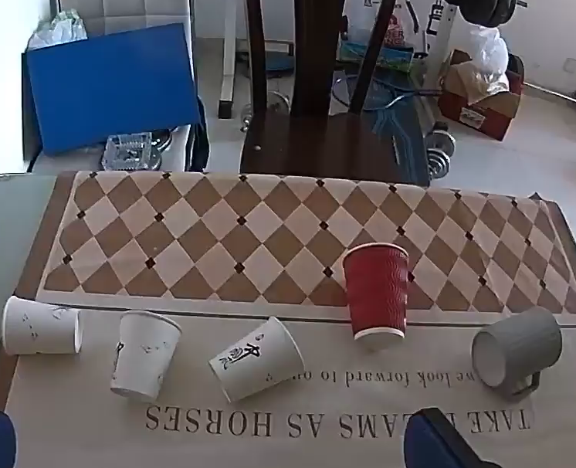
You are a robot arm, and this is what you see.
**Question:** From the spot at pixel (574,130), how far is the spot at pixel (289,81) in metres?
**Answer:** 1.76

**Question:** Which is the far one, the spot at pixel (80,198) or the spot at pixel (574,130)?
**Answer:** spot at pixel (574,130)

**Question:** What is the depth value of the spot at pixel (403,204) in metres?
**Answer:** 0.76

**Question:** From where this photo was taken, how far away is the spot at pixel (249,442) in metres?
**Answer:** 0.49

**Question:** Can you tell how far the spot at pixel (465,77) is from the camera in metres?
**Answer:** 2.09

